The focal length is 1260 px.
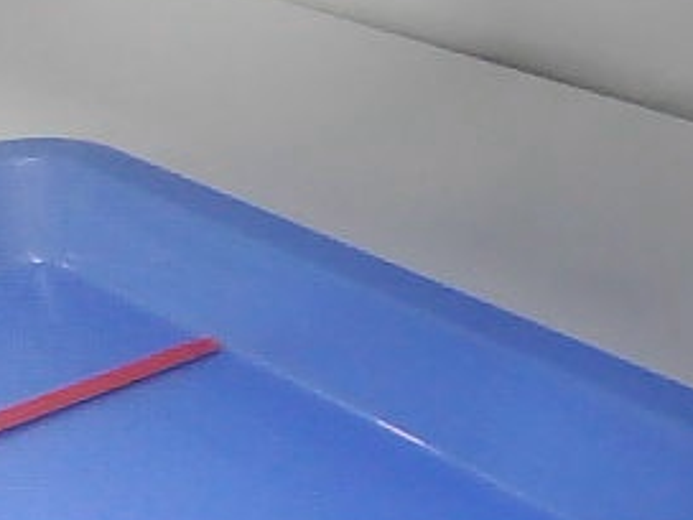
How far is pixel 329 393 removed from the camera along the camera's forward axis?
0.30 metres

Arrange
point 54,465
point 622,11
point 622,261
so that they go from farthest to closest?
point 622,11 → point 622,261 → point 54,465

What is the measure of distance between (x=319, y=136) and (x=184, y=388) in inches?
6.04

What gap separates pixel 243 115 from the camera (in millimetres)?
460

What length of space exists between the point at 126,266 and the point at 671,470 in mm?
165

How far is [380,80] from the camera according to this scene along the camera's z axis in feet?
1.58

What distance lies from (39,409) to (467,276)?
0.12 meters

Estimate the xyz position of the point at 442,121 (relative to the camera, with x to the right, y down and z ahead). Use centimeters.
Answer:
(3.4, -4.9, 44.8)

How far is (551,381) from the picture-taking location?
0.27 meters

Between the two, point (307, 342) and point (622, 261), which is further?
point (622, 261)

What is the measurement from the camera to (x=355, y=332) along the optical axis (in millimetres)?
299

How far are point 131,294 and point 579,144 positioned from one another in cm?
16.6

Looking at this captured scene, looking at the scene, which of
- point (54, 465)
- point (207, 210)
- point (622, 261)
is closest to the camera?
point (54, 465)

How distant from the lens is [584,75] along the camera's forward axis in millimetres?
476

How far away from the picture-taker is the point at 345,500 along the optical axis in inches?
10.77

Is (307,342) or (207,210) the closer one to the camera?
(307,342)

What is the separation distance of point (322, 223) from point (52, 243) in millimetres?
78

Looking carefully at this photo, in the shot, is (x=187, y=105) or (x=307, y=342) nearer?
(x=307, y=342)

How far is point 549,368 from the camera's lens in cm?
26.6

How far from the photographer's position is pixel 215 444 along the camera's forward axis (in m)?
0.29

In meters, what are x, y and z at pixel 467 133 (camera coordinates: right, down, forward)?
(0.042, -0.044, 0.439)

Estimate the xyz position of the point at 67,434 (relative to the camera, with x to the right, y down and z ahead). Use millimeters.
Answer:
(-64, 41, 298)

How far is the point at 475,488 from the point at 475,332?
0.03 meters
